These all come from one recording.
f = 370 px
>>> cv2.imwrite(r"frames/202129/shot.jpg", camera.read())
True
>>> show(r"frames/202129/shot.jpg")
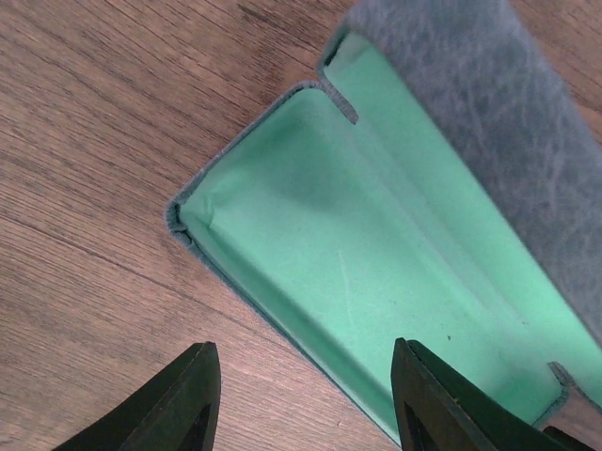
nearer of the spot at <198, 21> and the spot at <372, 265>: The spot at <198, 21>.
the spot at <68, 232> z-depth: 12.7 centimetres.
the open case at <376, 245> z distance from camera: 14.0 centimetres.
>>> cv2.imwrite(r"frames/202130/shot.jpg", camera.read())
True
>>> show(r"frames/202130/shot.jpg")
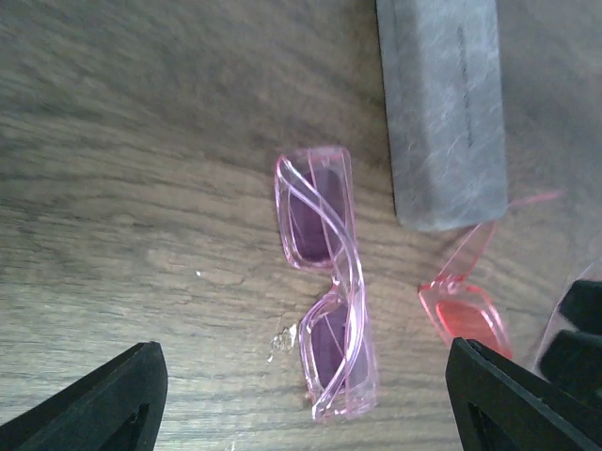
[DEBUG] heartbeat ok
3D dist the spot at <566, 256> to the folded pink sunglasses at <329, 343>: 25.6 centimetres.
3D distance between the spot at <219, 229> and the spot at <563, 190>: 31.1 centimetres.
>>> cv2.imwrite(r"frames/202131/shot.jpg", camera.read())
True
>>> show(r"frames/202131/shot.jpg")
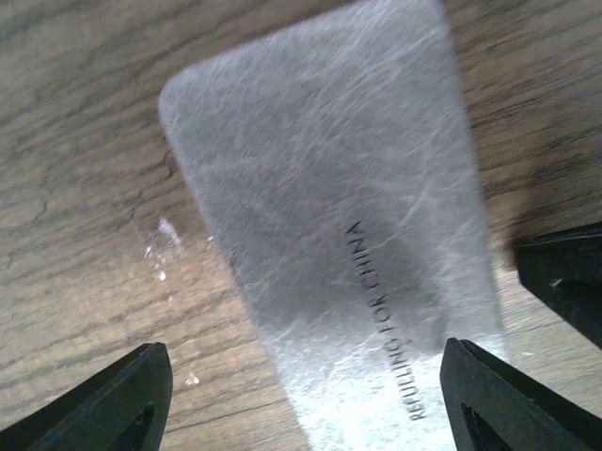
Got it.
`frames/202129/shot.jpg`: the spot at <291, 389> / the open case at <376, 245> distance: 6.8 centimetres.
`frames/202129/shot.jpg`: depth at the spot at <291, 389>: 14.9 centimetres.
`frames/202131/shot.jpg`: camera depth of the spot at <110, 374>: 7.3 centimetres.
